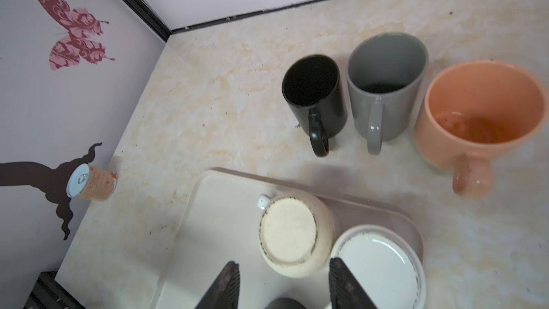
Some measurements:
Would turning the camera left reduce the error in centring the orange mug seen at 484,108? no
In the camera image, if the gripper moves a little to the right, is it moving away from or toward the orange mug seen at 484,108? toward
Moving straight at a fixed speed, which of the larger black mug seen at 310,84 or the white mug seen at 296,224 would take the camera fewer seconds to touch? the white mug
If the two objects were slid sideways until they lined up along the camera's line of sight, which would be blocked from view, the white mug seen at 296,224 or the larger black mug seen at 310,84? the larger black mug
